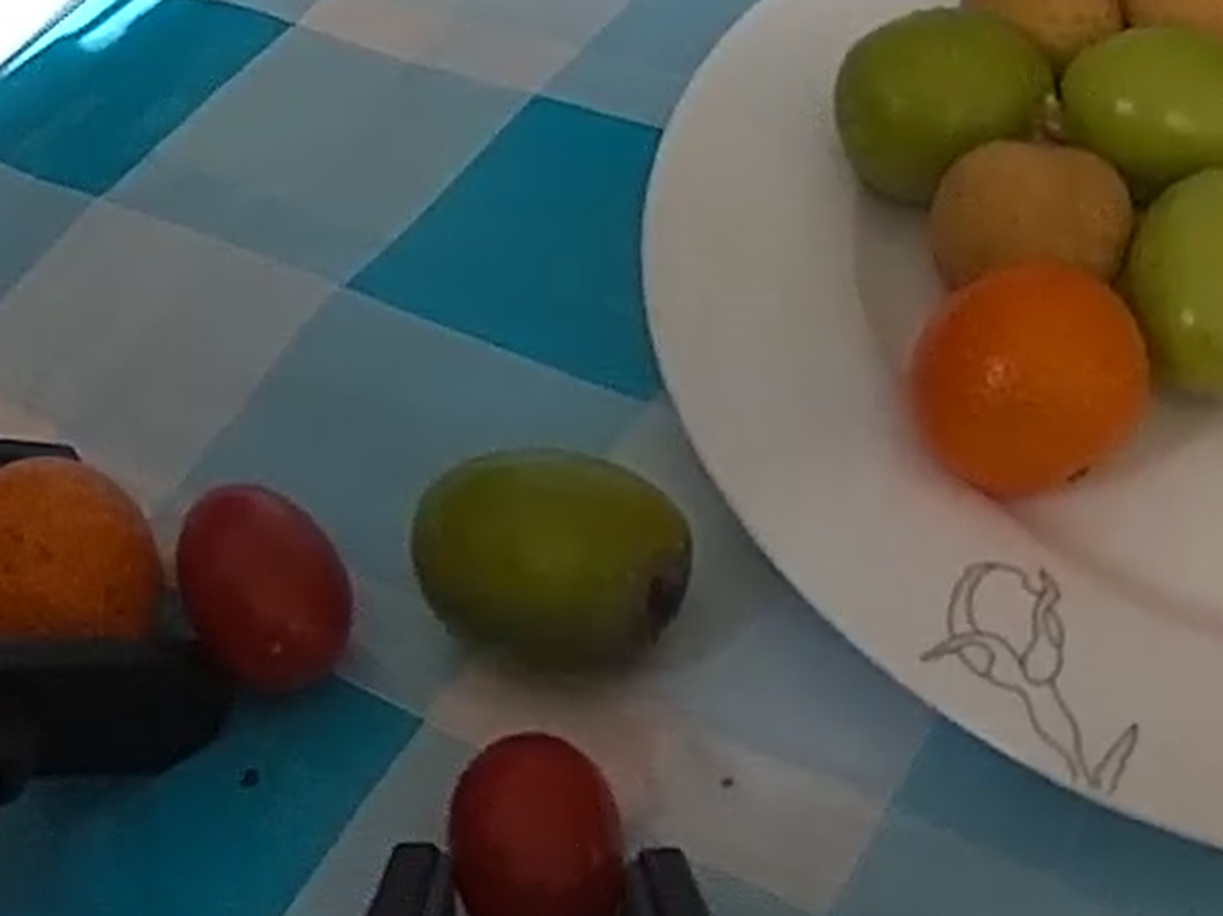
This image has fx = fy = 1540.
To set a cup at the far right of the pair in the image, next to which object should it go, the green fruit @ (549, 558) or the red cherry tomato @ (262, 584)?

The green fruit

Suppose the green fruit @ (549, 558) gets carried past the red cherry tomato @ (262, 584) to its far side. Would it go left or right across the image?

Left

